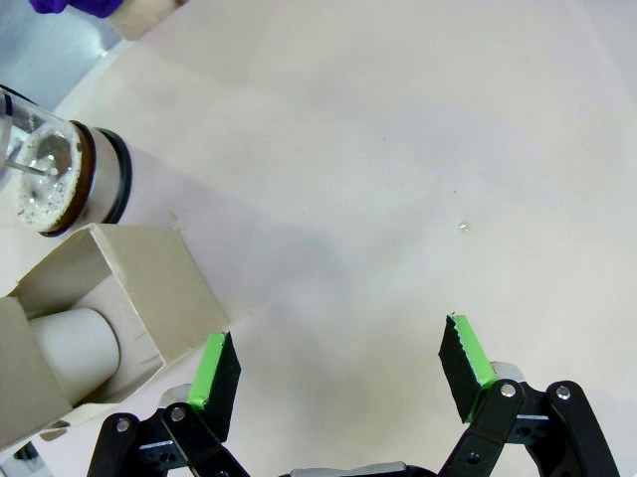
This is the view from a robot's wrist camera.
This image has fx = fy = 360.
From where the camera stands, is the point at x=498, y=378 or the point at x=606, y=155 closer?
point at x=498, y=378
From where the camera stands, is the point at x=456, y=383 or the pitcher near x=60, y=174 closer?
point at x=456, y=383
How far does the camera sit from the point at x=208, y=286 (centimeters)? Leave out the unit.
24.8
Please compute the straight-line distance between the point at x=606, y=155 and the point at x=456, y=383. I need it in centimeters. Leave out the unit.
23.5
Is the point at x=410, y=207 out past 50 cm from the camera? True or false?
False
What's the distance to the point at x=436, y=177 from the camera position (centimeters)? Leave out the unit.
23.1
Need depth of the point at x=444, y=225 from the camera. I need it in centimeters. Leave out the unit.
22.9
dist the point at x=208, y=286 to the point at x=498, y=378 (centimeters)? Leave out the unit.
20.4
